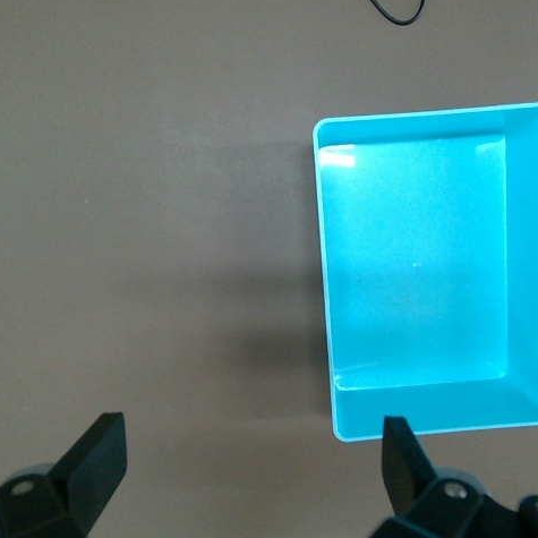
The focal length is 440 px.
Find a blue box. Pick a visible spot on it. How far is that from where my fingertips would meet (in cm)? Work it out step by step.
Where the fingertips would meet: pixel (258, 427), depth ~ 16.4 cm
Blue box: pixel (444, 204), depth ~ 51.5 cm
Forward = object depth - fingertip depth = 51.5 - 16.4 = 35.1 cm
Right of the fingertips ~ 19.6 cm
Down from the fingertips ~ -13.5 cm
Distance = sqrt(forward**2 + right**2 + down**2) = sqrt(35.1**2 + 19.6**2 + (-13.5)**2) = 42.4 cm
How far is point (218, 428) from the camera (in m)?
0.544
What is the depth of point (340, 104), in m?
0.501
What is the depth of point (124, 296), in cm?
52.4
